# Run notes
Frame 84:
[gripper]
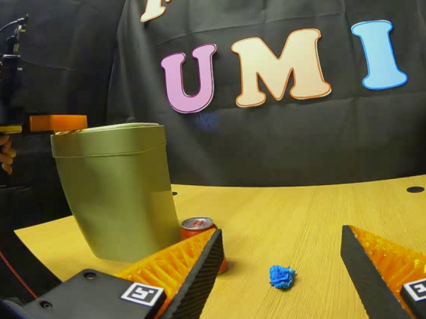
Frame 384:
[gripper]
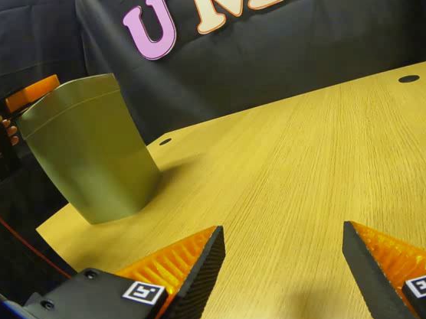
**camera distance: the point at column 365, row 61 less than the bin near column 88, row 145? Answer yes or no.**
no

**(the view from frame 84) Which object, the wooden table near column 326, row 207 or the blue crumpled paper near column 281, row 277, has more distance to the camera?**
the wooden table

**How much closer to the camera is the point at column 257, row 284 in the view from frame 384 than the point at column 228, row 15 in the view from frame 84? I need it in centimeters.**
74cm

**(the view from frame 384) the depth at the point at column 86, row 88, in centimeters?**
39cm

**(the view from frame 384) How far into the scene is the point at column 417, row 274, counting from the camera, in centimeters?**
7cm

